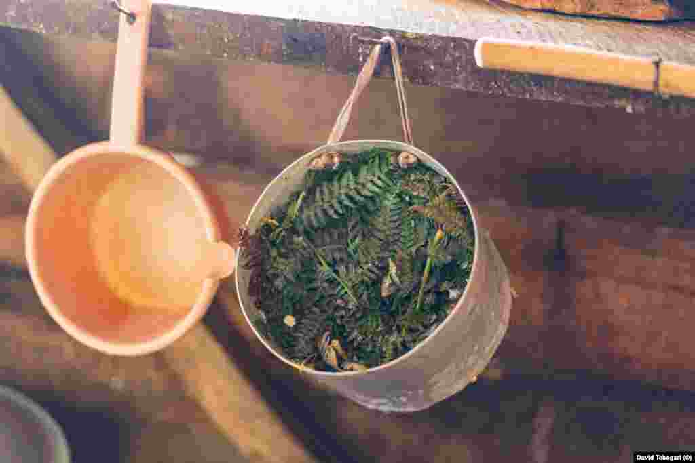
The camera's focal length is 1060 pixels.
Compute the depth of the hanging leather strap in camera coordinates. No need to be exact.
Roughly 0.83 metres.
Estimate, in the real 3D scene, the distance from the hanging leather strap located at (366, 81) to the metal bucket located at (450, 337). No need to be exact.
approx 0.21 metres
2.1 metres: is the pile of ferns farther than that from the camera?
No
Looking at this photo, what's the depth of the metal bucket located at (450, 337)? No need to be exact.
Maybe 0.80 metres.
